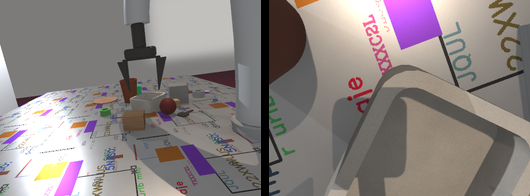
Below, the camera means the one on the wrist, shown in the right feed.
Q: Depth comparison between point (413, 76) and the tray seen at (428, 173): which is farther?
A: The tray seen at (428, 173).
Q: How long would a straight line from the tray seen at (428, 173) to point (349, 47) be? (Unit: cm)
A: ~8.5 centimetres.
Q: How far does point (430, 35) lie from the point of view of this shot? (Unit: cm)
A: ~15.5 centimetres.
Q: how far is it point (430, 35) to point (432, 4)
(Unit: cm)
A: ~1.7 centimetres.
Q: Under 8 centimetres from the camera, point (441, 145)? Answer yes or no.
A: No.
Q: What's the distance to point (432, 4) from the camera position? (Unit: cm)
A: ~15.2 centimetres.
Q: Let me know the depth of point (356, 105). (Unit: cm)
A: ~16.0 centimetres.
